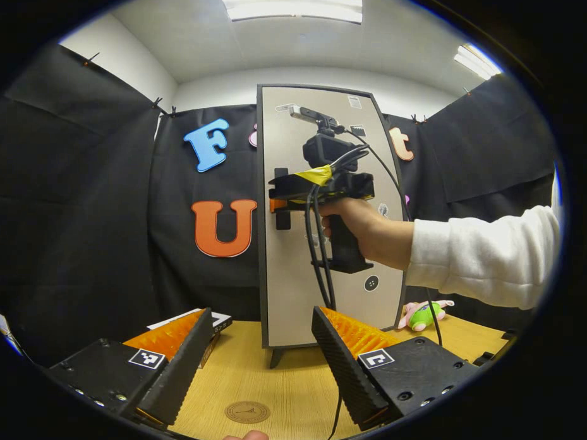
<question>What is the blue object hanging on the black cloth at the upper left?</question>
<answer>It is a large blue letter F.</answer>
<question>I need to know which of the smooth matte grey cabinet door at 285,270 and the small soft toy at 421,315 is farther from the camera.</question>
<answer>the small soft toy</answer>
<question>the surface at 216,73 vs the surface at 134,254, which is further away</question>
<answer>the surface at 216,73</answer>
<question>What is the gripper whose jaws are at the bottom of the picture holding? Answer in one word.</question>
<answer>Nothing</answer>
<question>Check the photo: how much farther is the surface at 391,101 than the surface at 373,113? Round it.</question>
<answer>37 inches</answer>
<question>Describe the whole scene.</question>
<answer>A wide-angle view shows a tall, pale cabinet with dark edges standing on a wooden surface, with black cloth and colourful letters behind it. A person in a white sleeve reaches in from the right, holding a black handheld device with cables and a camera on top in front of the cabinet. Two gripper jaws with orange inner parts are open at the bottom, and a small pink and green soft toy sits to the right.</answer>
